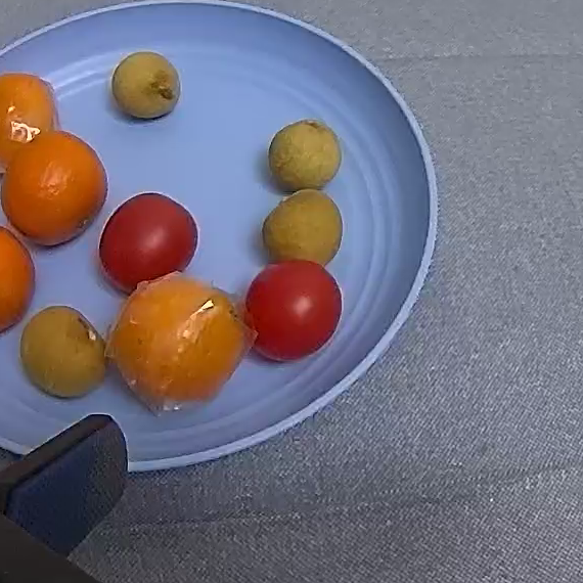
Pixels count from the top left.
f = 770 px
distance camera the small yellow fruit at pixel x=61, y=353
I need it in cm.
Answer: 21.1 centimeters.
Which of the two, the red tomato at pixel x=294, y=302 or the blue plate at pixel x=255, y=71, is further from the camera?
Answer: The blue plate.
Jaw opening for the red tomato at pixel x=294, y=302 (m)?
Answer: 0.029 meters.
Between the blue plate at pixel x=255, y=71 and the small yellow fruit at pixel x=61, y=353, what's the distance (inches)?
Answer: 5.7 inches.
